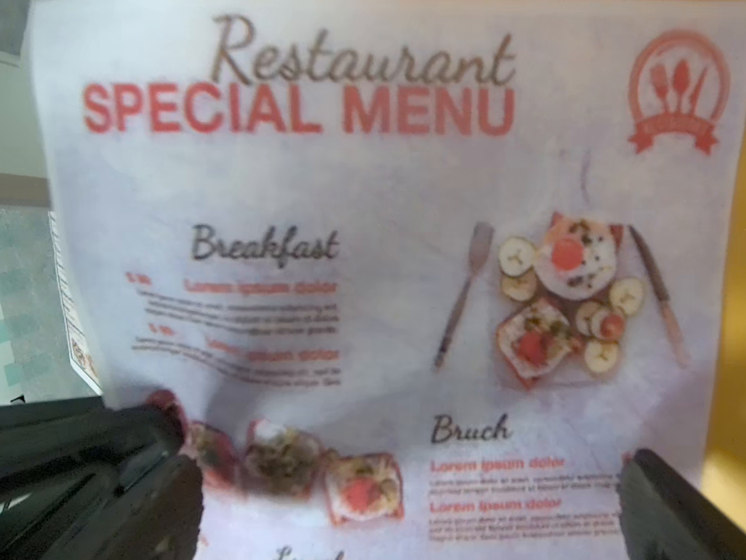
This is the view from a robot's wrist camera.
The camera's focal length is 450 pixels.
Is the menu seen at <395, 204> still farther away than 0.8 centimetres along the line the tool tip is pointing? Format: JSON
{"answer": true}
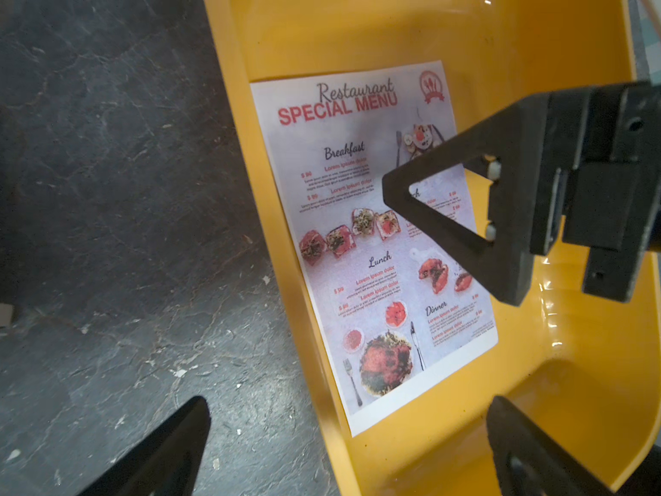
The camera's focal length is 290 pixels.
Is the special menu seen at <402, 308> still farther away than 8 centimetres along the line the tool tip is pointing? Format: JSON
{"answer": true}
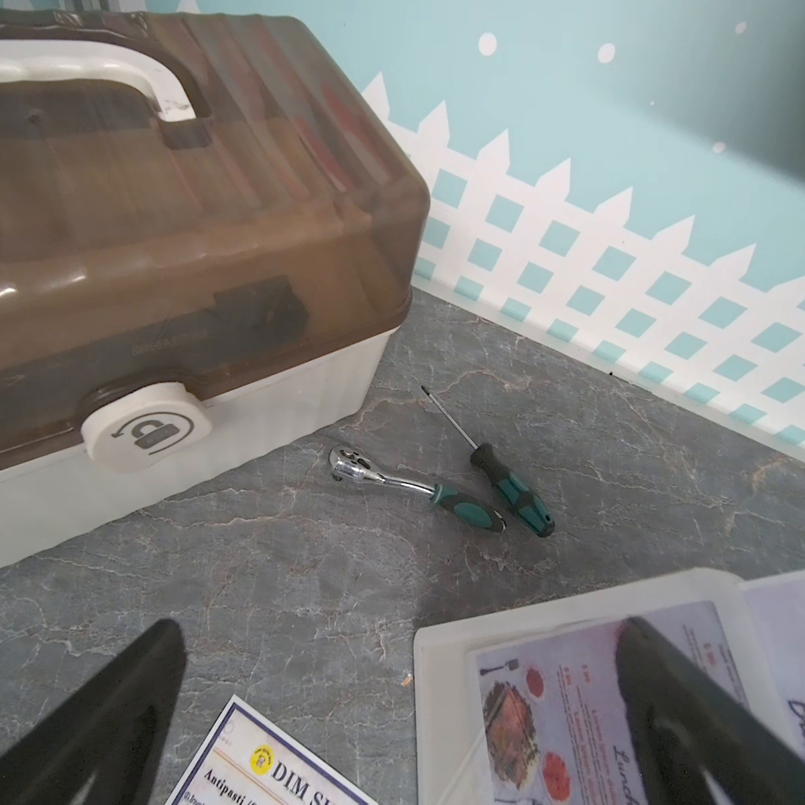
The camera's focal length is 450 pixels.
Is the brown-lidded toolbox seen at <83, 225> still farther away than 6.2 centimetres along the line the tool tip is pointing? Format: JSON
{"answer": true}
